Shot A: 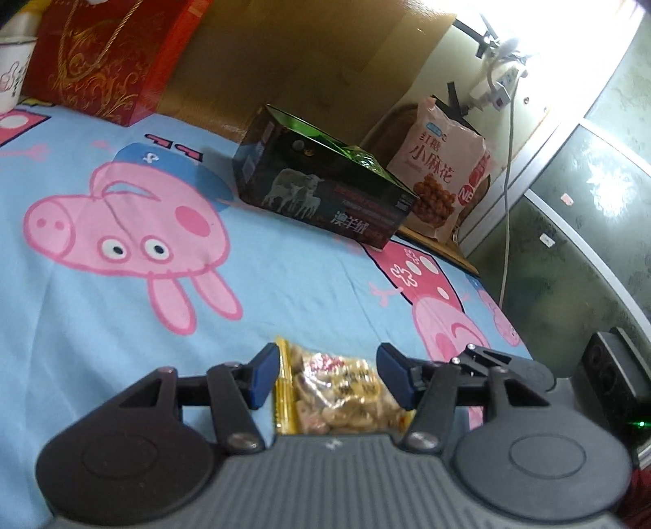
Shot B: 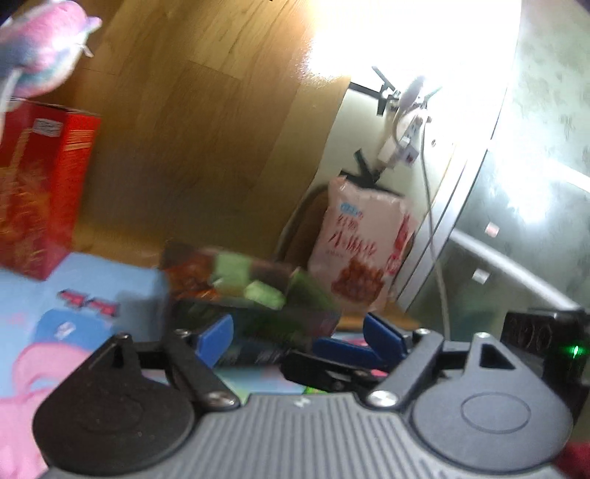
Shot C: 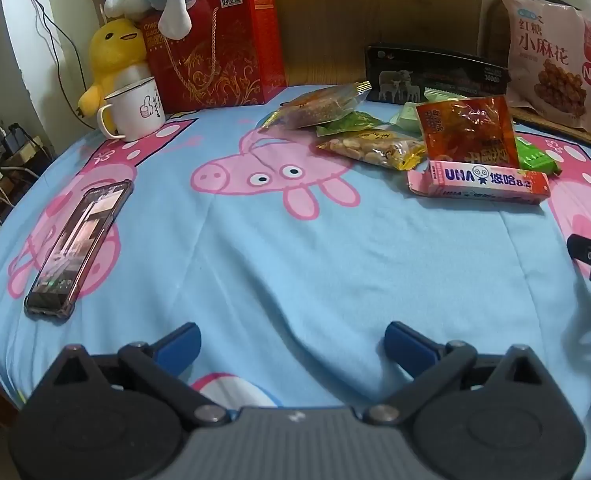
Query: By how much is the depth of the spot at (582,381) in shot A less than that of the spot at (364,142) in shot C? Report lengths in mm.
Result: 86 millimeters
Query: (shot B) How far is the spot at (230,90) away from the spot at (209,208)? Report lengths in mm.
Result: ~182 millimeters
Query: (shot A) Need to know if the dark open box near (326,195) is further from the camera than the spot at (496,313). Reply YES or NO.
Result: NO
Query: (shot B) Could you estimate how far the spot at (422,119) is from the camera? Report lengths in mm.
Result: ~460 millimeters
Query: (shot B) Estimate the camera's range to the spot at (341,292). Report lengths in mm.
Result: ~485 millimeters
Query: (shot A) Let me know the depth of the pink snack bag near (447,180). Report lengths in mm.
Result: ~504 millimeters
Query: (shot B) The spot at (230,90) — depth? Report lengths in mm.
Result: ~329 millimeters
